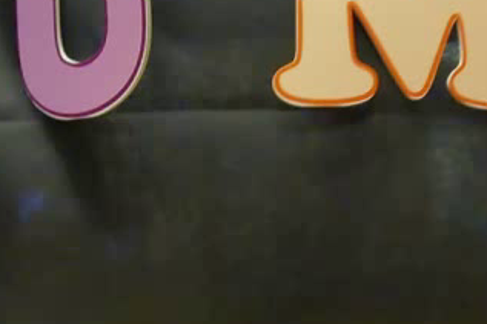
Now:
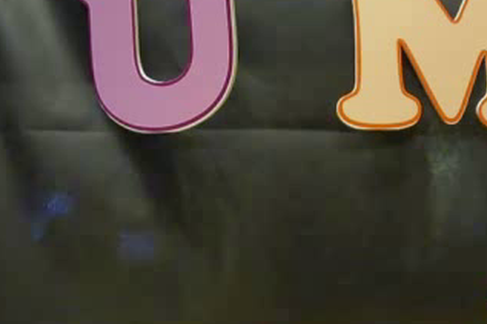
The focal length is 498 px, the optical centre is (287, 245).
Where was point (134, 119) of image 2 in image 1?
[53, 103]
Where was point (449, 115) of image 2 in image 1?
[413, 89]
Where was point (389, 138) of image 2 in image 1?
[340, 118]
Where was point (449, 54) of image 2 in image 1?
[412, 19]
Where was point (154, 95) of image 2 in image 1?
[72, 77]
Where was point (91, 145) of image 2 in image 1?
[16, 135]
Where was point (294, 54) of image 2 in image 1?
[227, 25]
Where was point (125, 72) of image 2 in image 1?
[46, 54]
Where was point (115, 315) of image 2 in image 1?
[43, 320]
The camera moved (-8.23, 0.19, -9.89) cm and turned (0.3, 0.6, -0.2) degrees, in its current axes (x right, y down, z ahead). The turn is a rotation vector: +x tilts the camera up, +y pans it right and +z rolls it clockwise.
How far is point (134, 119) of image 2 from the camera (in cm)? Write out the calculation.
Match in image 1: (53, 103)
Lens distortion: too large to triangulate
Depth by eye: about 64.6 cm
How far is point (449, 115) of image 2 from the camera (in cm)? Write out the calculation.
Match in image 1: (413, 89)
Lens distortion: too large to triangulate
Depth by eye: about 63.2 cm
